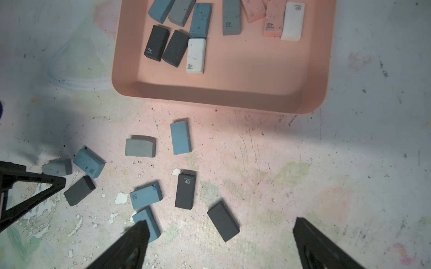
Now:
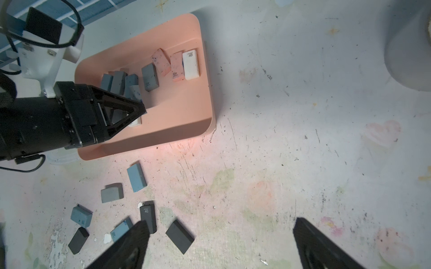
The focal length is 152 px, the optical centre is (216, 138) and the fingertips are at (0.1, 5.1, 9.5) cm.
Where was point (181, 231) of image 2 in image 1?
[227, 216]
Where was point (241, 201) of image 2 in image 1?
[309, 203]
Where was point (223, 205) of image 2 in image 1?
[285, 201]
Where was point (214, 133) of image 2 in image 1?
[297, 117]
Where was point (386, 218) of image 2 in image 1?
out of view
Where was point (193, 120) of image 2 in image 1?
[274, 92]
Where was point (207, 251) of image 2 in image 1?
[252, 244]
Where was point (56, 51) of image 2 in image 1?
out of view
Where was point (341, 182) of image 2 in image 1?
[427, 214]
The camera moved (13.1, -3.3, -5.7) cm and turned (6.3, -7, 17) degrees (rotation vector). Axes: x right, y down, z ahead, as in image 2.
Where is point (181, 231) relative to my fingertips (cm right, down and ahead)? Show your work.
In image 1: (227, 216)
Lens distortion: small
Corrected for the turn = (227, 216) rotated by (-6.3, 7, -17) degrees = (274, 230)
Shift in x = 274 - 181 = 93 px
Pixels from centre = 274 - 216 = 58 px
Depth = (focal length * move right - pixels from centre * move ahead) / shift = (152 * 13.1 - 58 * (-5.7)) / 93 = (1991.2 - (-330.6)) / 93 = 2321.8 / 93 = 25.0 cm
Right of the camera: about -5.9 cm
Down from the camera: about 14.4 cm
From the fingertips = (right, down, depth) - fingertips = (-5.9, 14.4, 25.0) - (0.1, 5.1, 9.5) = (-6.0, 9.3, 15.5) cm
Would the fingertips close on that exact spot? no
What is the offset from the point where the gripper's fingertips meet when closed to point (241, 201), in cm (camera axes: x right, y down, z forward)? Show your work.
In image 1: (309, 203)
Lens distortion: small
Corrected for the turn = (309, 203) rotated by (-6.3, 7, -17) degrees = (363, 193)
Shift in x = 363 - 241 = 122 px
Pixels from centre = 363 - 216 = 147 px
Depth = (focal length * move right - pixels from centre * move ahead) / shift = (152 * 13.1 - 147 * (-5.7)) / 122 = (1991.2 - (-837.9)) / 122 = 2829.1 / 122 = 23.2 cm
Right of the camera: about 3.8 cm
Down from the camera: about 9.0 cm
From the fingertips = (right, down, depth) - fingertips = (3.8, 9.0, 23.2) - (0.1, 5.1, 9.5) = (3.7, 3.9, 13.7) cm
Would the fingertips close on that exact spot? no
